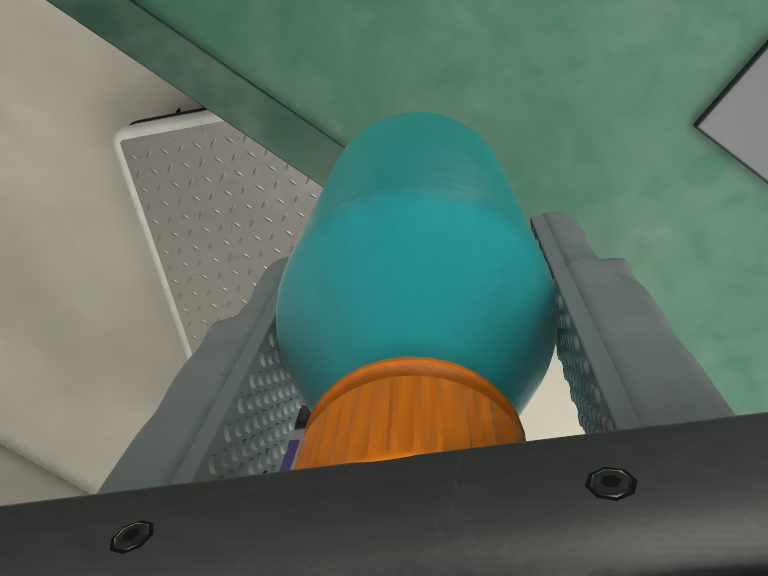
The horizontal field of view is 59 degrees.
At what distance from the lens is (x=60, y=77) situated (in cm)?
125.5

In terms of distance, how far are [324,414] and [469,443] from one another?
0.076 ft

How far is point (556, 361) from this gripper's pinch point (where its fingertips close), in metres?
1.27

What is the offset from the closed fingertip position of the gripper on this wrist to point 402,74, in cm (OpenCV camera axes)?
(0.0, -12.5, 22.0)

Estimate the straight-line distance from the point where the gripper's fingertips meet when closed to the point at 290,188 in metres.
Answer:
0.94

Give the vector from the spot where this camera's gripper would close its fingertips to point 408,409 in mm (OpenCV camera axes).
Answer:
(-8, 18, -100)

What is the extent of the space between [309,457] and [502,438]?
2.5cm

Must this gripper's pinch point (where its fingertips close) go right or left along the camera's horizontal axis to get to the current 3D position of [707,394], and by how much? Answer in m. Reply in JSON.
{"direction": "right", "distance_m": 0.033}

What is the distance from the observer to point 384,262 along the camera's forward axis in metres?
0.12

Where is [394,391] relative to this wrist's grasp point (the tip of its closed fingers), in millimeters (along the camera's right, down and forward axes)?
(-9, 17, -97)

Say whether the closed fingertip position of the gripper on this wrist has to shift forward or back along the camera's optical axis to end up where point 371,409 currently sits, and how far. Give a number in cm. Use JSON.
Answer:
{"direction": "back", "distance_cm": 9.9}

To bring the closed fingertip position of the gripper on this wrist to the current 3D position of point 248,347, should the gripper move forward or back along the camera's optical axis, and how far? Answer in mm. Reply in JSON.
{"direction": "back", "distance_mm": 48}

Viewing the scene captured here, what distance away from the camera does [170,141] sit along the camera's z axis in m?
1.09

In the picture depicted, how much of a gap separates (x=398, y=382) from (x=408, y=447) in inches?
0.53

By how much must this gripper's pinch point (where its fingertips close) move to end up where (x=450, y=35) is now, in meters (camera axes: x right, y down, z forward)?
(0.028, -0.144, 0.208)

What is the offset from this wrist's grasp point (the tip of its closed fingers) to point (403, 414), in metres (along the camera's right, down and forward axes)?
(-0.008, 0.019, -0.101)

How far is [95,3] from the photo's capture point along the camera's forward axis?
1.315 feet

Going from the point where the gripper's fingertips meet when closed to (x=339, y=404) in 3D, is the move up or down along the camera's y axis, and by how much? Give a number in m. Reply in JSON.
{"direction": "down", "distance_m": 0.019}

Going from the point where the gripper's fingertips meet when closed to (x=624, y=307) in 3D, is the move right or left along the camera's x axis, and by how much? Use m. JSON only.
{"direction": "right", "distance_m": 0.032}

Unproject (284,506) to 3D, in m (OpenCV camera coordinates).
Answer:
(-0.011, 0.023, 0.072)
